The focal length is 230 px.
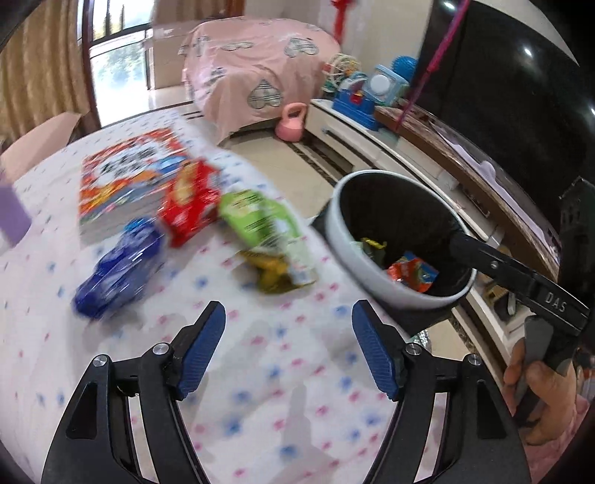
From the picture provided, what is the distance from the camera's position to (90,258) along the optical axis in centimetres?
18.0

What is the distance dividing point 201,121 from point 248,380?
6.069ft

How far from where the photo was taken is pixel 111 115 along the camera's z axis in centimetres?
177.0

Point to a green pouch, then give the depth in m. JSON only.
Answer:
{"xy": [260, 220], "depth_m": 0.216}

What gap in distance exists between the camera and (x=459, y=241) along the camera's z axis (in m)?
0.147

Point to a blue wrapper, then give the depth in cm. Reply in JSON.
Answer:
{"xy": [119, 266], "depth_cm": 13.8}

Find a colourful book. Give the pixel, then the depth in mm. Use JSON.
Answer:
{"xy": [126, 179], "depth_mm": 223}

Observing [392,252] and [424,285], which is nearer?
[424,285]

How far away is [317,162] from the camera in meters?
1.265

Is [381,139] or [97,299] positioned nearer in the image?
[97,299]

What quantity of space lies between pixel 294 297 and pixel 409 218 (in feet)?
0.783

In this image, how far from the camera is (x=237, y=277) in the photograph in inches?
7.85

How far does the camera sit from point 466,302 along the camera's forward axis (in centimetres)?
72.4

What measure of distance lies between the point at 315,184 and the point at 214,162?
0.876 metres

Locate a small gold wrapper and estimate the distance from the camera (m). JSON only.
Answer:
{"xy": [273, 272], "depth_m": 0.175}

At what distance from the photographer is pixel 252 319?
0.178 meters

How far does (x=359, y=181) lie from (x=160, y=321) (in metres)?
0.281

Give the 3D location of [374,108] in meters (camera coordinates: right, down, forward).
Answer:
(0.393, -0.604, 0.835)

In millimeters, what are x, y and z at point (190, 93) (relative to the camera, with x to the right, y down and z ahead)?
(-982, -1543, 1832)

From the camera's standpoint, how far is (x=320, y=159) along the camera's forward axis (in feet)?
4.249

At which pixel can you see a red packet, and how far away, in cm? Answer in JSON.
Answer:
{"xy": [188, 203], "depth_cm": 18.6}
